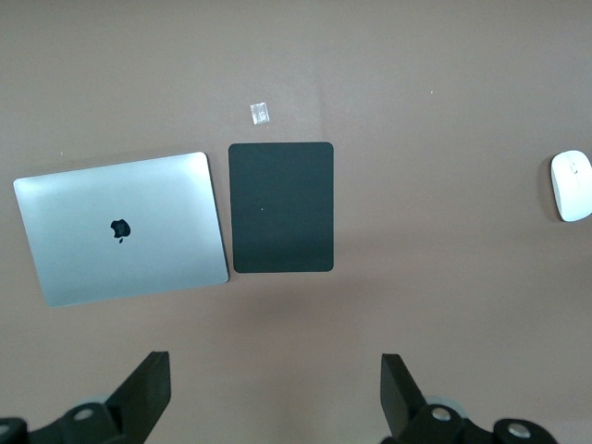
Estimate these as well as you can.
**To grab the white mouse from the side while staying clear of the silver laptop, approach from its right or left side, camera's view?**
right

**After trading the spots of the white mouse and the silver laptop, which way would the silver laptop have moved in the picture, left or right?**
right

